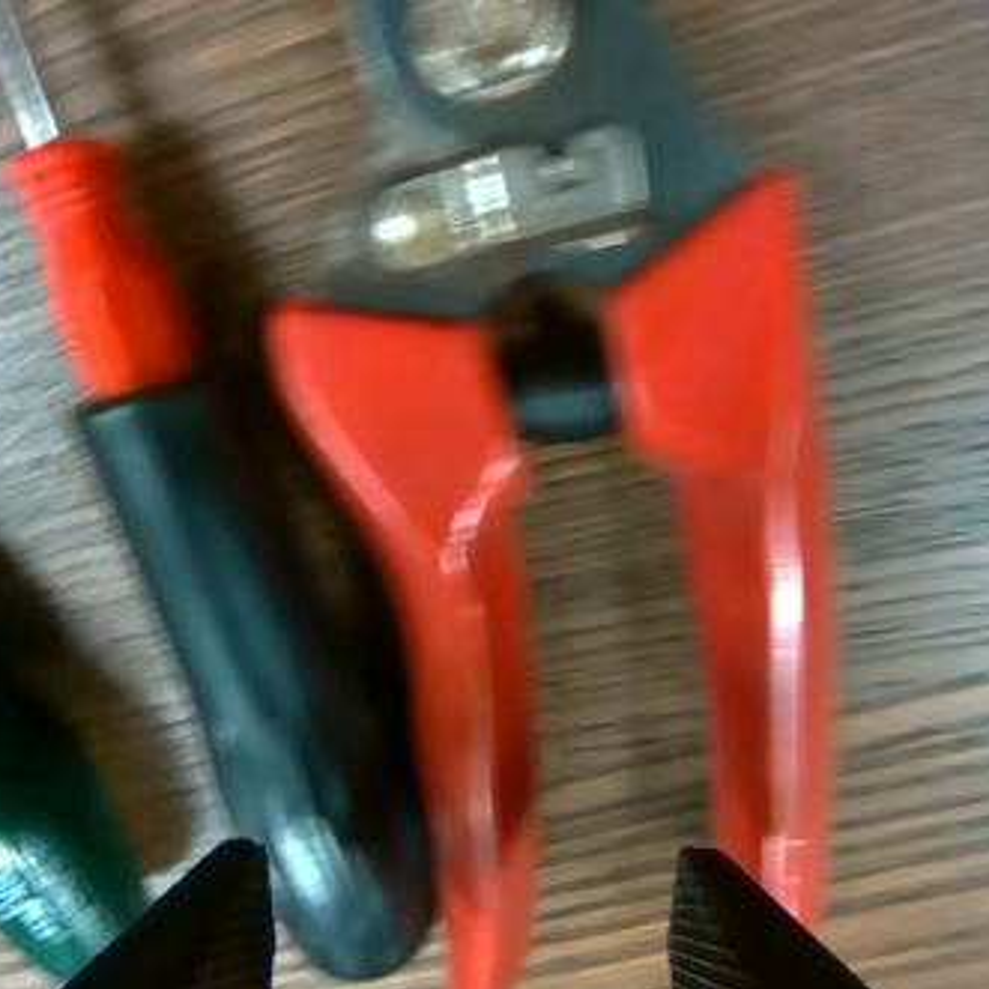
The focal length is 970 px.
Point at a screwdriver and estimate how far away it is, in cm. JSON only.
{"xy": [309, 748], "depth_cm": 10.3}
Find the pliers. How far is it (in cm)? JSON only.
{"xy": [560, 177], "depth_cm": 8.9}
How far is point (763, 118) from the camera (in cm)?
9.6
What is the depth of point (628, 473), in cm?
11.1
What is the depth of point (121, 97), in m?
0.099
